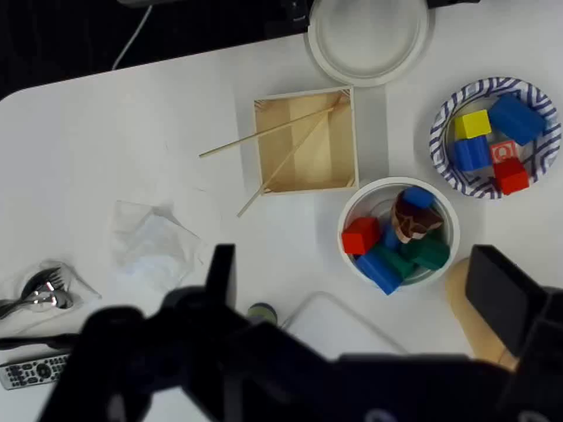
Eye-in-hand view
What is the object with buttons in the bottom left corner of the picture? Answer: A remote control
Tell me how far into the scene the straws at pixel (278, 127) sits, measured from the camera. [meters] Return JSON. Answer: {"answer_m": 0.594}
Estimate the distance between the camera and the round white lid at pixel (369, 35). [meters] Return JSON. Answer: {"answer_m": 0.570}
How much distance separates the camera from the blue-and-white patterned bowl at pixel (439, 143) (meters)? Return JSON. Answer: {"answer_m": 0.568}
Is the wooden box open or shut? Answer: The wooden box is open.
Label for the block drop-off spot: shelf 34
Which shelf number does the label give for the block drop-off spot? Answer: The label gives shelf 34.
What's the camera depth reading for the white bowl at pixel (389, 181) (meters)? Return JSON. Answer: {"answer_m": 0.548}
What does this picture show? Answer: A white table seen from above holds containers of colorful blocks, a wooden box with two thin sticks, some utensils and a remote, with dark gripper parts in the foreground.
